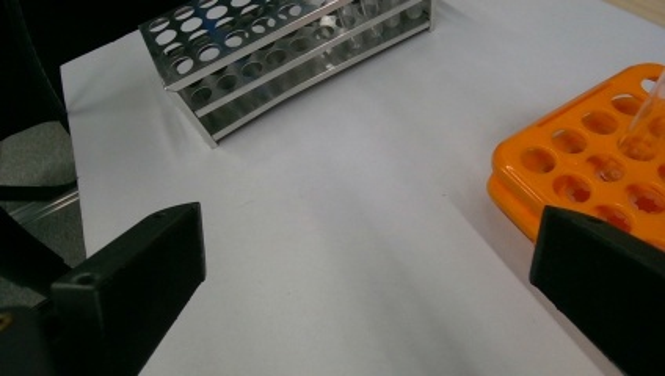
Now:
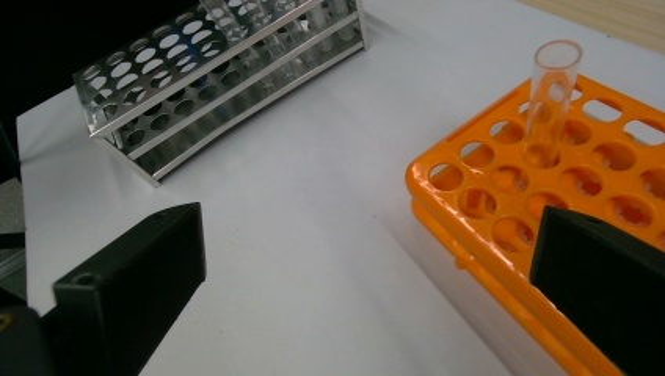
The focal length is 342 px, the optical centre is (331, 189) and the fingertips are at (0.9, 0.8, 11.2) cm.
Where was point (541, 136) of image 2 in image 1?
[638, 129]
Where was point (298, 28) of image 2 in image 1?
[371, 2]
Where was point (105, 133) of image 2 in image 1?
[179, 88]
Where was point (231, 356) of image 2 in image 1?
[299, 317]
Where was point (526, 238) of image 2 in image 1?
[625, 225]
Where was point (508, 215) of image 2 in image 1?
[605, 202]
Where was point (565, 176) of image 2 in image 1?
[661, 169]
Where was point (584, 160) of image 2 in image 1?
out of view
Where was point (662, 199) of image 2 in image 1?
out of view
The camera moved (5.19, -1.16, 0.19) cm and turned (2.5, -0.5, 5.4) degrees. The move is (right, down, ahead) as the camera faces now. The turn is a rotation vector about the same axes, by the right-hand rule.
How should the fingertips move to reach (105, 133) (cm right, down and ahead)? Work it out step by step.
Match in image 1: (179, 88)
Lens distortion: small
Corrected for the turn = (179, 88) rotated by (-2.5, 0.5, -5.4) degrees = (176, 119)
Parallax in x = 176 - 105 = 71 px
Pixels from centre = 176 - 331 = -155 px
Depth = (focal length * move right - pixels from centre * move ahead) / parallax = (342 * 5.19 - (-155) * 0.19) / 71 = (1774.98 - (-29.45)) / 71 = 1804.43 / 71 = 25.4 cm
Right of the camera = (x - centre x) * depth / focal length = (105 - 331) * 25.4 / 342 = -16.8 cm
Down from the camera = (y - centre y) * depth / focal length = (133 - 189) * 25.4 / 342 = -4.2 cm
From the fingertips = (right, down, depth) - fingertips = (-16.8, -4.2, 25.4) - (0.9, 0.8, 11.2) = (-17.7, -5.0, 14.2) cm
Between the fingers? no
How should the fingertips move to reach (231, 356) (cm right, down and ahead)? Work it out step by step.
Match in image 1: (299, 317)
Lens distortion: small
Corrected for the turn = (299, 317) rotated by (-2.5, 0.5, -5.4) degrees = (315, 337)
Parallax in x = 315 - 231 = 84 px
Pixels from centre = 315 - 331 = -16 px
Depth = (focal length * move right - pixels from centre * move ahead) / parallax = (342 * 5.19 - (-16) * 0.19) / 84 = (1774.98 - (-3.04)) / 84 = 1778.02 / 84 = 21.2 cm
Right of the camera = (x - centre x) * depth / focal length = (231 - 331) * 21.2 / 342 = -6.2 cm
Down from the camera = (y - centre y) * depth / focal length = (356 - 189) * 21.2 / 342 = 10.4 cm
From the fingertips = (right, down, depth) - fingertips = (-6.2, 10.4, 21.2) - (0.9, 0.8, 11.2) = (-7.1, 9.6, 10.0) cm
Between the fingers? no
